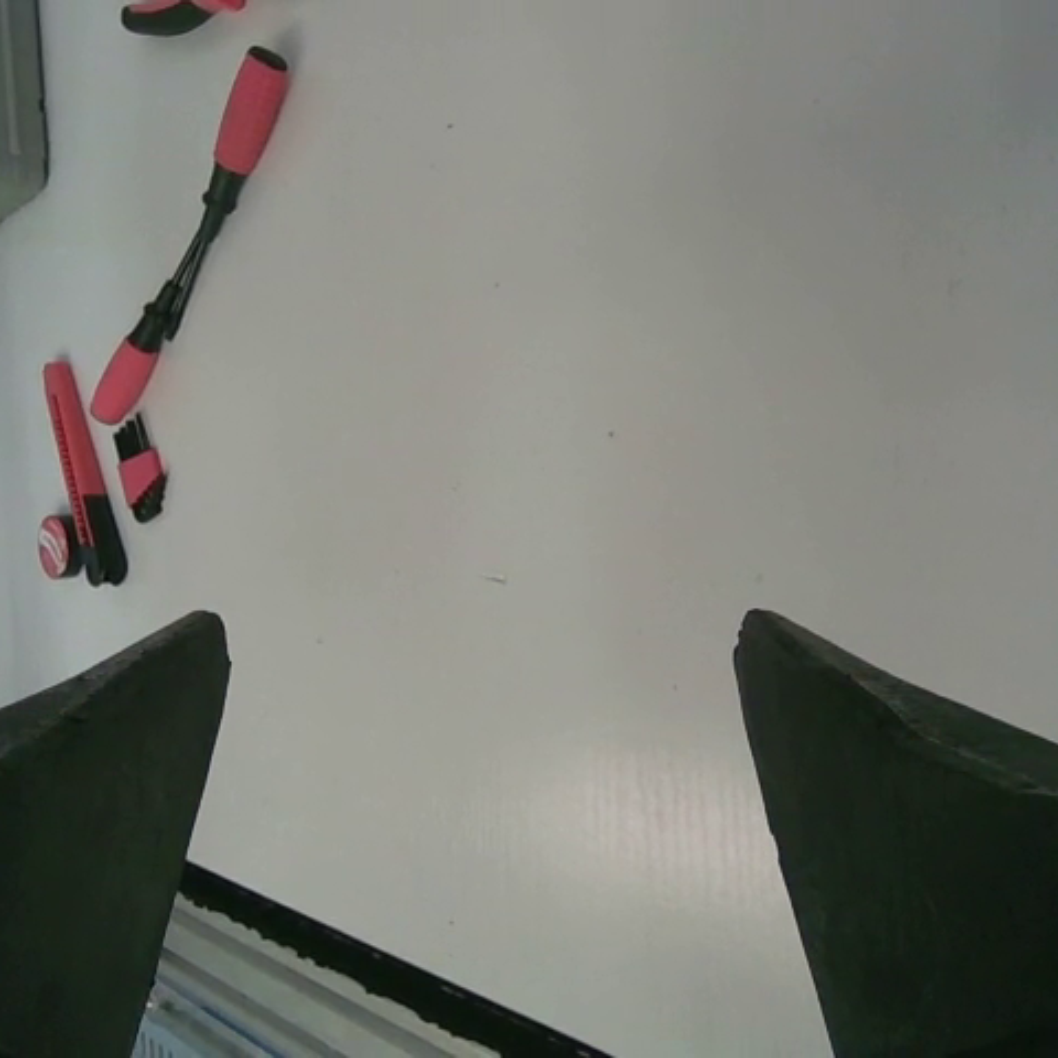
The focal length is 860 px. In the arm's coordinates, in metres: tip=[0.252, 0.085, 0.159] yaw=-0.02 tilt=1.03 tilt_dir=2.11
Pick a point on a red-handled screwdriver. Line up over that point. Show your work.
Red-handled screwdriver: pixel (258, 87)
Going straight down, the gripper lands at: (800, 554)
Offset right in the image ≈ -0.247 m
Offset up in the image ≈ 0.199 m
Image right, in the arm's axes = (cos(yaw), sin(yaw)) = (cos(-0.02), sin(-0.02)) = (1.000, -0.020)
Image up, in the arm's axes = (-sin(yaw), cos(yaw)) = (0.020, 1.000)
Move = offset right × image right + offset up × image up = -0.247 × (1.000, -0.020) + 0.199 × (0.020, 1.000) = (-0.243, 0.204) m
New position = tip + move = (0.252, 0.085) + (-0.243, 0.204) = (0.009, 0.289) m
Length of the move = √((-0.243)² + 0.204²) = 0.317 m
Lined up to begin with (within 0.02 m)? 0.317 ≥ 0.02, so no
